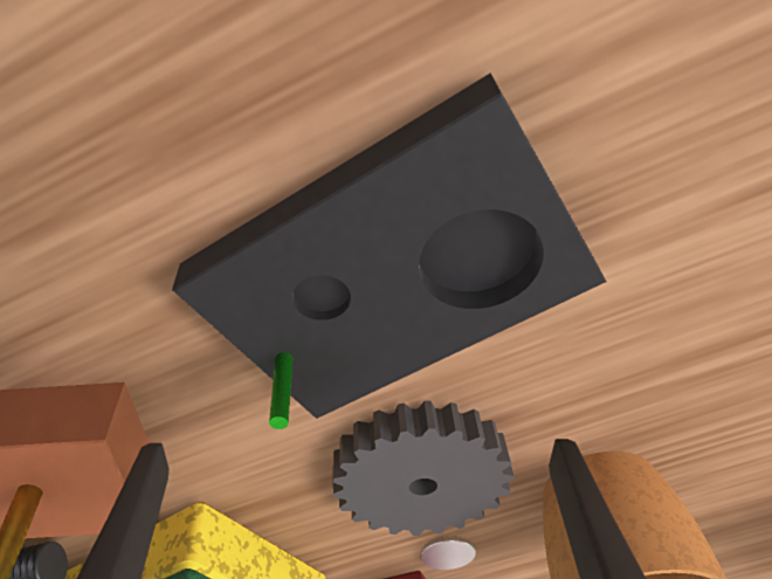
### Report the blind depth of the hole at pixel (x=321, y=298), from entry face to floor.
0.3 cm.

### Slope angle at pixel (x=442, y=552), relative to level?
0 degrees.

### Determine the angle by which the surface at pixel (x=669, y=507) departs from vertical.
7 degrees.

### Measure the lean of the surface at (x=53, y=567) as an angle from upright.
0 degrees.

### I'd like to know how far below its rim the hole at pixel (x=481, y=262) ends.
0.7 cm.

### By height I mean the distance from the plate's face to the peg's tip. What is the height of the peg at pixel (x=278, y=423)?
2.0 cm.

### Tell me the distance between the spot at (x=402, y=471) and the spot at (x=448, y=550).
6.5 cm.

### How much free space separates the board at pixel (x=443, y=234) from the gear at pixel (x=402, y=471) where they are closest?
1.7 cm.

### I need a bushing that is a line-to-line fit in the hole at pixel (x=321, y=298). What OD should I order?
1.4 cm.

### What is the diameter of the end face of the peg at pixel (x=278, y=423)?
0.4 cm.

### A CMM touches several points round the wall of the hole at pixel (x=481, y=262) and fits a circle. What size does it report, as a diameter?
2.8 cm.

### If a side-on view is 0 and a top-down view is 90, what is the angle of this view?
50 degrees.

